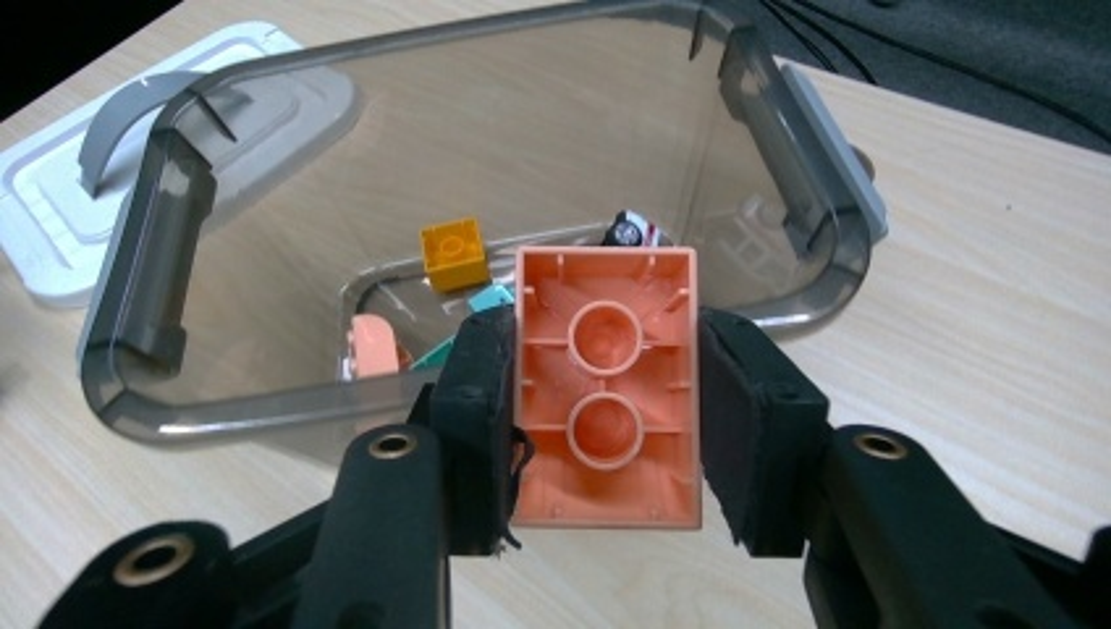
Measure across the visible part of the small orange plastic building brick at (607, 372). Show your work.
Physical size ≈ 4.8 cm
Opposite edges: (607, 247), (607, 525)
Apparent size = 525 - 247 = 278 px
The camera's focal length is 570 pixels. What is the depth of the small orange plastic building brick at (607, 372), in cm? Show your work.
Depth = focal length · physical size / apparent size = 570 · 4.8 / 278 = 9.8 cm
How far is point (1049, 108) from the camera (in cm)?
118.3
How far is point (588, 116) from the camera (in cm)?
27.6
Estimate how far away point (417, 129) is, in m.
0.271
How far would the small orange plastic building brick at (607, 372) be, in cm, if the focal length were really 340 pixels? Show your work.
Depth = focal length · physical size / apparent size = 340 · 4.8 / 278 = 5.9 cm
